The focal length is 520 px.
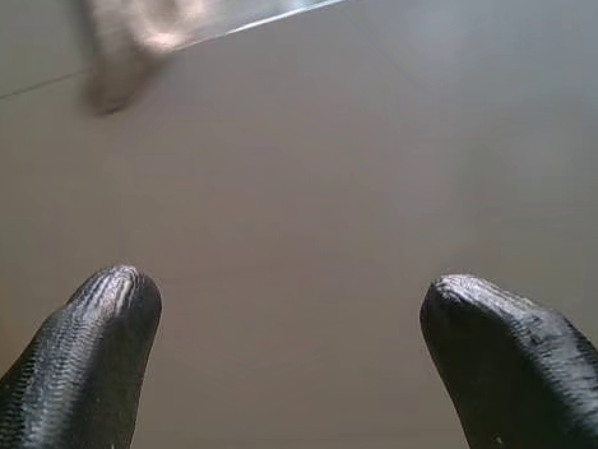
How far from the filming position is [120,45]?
504mm

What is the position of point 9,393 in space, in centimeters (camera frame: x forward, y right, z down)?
(5.9, -3.5, 2.0)

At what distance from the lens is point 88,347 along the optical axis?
0.068 m

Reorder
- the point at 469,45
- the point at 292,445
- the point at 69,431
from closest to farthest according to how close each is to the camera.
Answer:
the point at 69,431 < the point at 469,45 < the point at 292,445

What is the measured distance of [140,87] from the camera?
518 millimetres

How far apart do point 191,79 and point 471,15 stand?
261 millimetres

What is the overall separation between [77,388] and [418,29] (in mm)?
475

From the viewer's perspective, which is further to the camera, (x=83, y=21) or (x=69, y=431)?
(x=83, y=21)

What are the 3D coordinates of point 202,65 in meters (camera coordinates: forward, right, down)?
(0.505, -0.095, -0.155)

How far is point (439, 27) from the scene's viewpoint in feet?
1.546

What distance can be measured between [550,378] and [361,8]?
18.09 inches

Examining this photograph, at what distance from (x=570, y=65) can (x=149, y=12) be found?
0.396 meters

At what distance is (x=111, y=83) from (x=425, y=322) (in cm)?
48.9

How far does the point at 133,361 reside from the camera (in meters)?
0.084

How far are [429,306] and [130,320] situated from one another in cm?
5.5

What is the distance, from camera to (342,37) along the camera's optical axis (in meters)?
0.486

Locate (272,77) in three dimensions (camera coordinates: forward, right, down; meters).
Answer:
(0.506, -0.027, -0.142)

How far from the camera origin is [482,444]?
0.272 ft

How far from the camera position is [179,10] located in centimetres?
55.3

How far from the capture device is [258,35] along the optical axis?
0.491 meters

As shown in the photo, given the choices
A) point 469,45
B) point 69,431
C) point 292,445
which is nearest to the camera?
point 69,431

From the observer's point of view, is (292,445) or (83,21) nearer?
(83,21)
